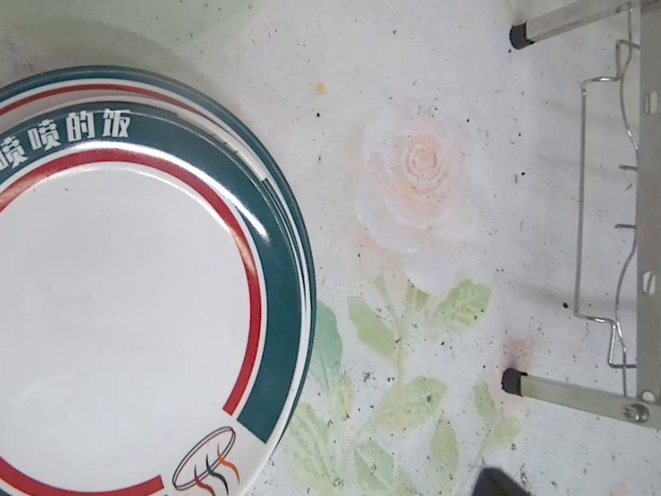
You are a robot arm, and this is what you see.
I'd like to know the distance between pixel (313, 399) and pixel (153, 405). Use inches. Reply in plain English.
The direct distance between pixel (313, 399) and pixel (153, 405) works out to 4 inches.

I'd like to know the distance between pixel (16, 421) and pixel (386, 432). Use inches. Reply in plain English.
The direct distance between pixel (16, 421) and pixel (386, 432) works out to 9 inches.

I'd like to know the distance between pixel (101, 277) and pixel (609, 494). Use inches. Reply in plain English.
The direct distance between pixel (101, 277) and pixel (609, 494) works out to 17 inches.

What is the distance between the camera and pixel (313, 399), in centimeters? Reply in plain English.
Seen from the camera, pixel (313, 399) lies at a depth of 32 centimeters.

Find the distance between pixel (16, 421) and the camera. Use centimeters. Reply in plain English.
The distance from the camera to pixel (16, 421) is 21 centimeters.

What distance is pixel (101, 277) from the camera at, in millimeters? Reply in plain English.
Relative to the camera, pixel (101, 277) sits at a depth of 232 millimeters.

